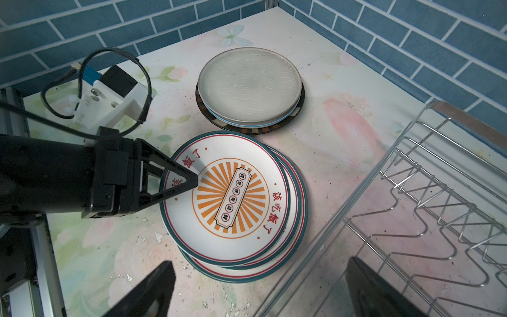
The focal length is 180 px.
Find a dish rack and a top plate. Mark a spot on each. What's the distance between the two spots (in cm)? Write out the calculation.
Dish rack: pixel (416, 221), depth ≈ 28.5 cm
Top plate: pixel (249, 84), depth ≈ 37.2 cm
Difference across the image ≈ 36.4 cm
Depth difference = 37.2 − 28.5 = 8.7 cm
Distance = √(difference across the image² + depth difference²) = √(36.4² + 8.7²) = 37.4 cm
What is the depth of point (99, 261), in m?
0.246
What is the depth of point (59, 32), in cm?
37.9
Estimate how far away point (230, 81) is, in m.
0.371
